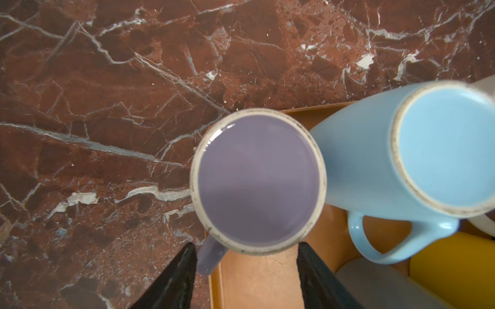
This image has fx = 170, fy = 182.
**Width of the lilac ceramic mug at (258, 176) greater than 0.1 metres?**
No

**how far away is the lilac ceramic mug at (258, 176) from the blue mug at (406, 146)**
Around 0.07 metres

